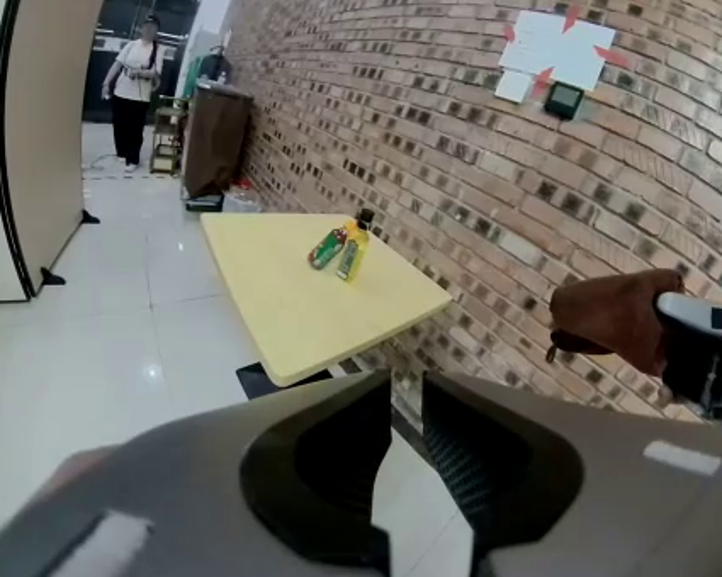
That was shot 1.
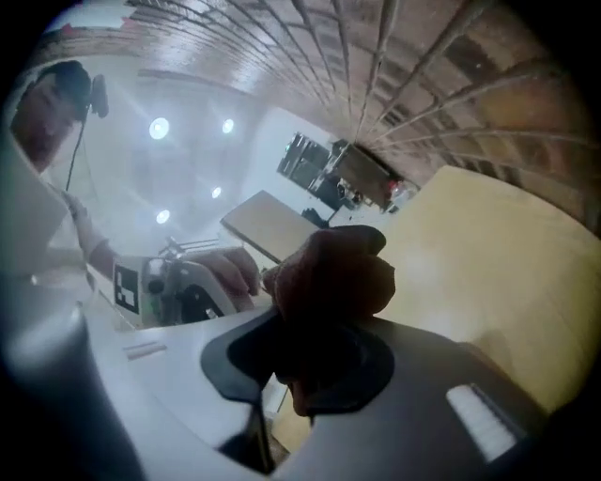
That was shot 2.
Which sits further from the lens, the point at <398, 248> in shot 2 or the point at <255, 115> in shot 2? the point at <255, 115> in shot 2
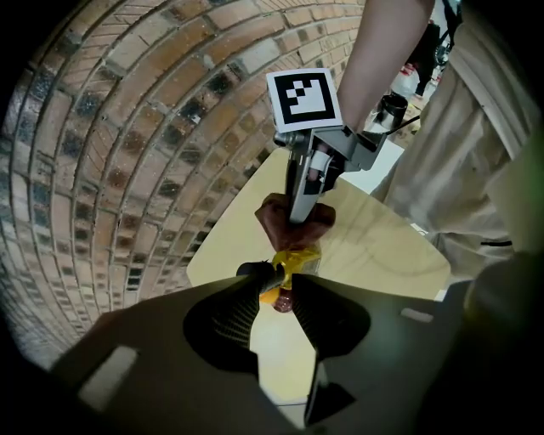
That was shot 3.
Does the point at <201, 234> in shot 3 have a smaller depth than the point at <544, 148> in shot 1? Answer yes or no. yes
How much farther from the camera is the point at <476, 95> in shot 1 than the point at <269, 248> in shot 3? 0.271 metres
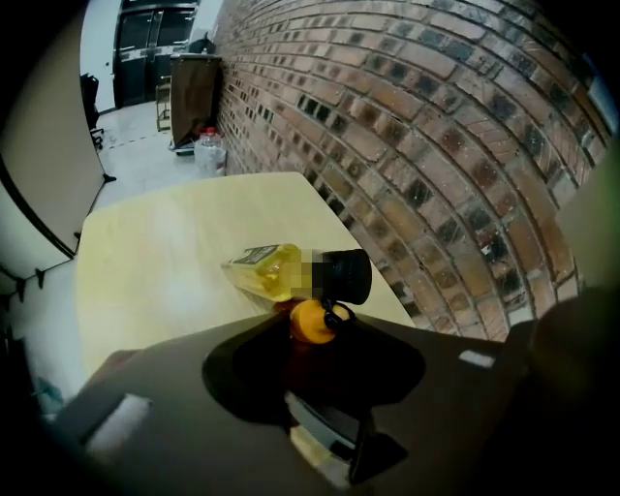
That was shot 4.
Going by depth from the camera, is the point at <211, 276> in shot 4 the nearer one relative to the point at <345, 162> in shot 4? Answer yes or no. yes
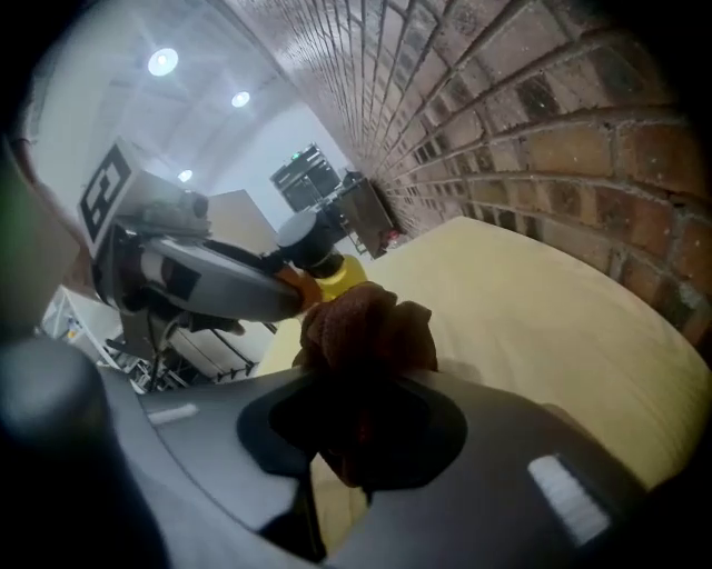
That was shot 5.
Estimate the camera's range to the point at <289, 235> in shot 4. 0.312 metres
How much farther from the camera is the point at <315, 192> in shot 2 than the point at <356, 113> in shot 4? 5.234 metres
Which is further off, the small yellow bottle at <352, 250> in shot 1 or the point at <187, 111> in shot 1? the point at <187, 111> in shot 1
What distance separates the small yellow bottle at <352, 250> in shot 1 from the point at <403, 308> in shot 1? 0.210 metres
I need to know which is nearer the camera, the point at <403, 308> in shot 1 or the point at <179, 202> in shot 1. the point at <403, 308> in shot 1
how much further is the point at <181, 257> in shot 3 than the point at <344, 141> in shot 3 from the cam 0.300 metres
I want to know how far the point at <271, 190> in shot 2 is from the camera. 5.936 metres
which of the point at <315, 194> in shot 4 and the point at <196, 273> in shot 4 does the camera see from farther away the point at <315, 194> in shot 4
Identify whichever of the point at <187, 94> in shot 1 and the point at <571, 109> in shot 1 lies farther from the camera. the point at <187, 94> in shot 1
